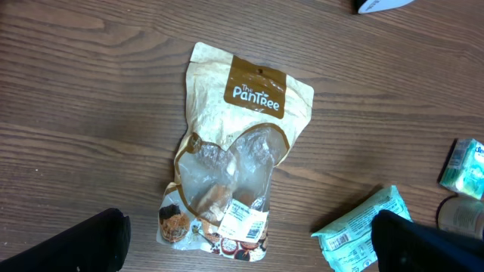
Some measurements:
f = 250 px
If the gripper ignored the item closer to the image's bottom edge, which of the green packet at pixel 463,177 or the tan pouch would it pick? The tan pouch.
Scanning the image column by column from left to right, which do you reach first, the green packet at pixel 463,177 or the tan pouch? The tan pouch.
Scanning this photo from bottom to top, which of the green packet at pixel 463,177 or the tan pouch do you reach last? The tan pouch.
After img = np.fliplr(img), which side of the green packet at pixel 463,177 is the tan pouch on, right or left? Right.
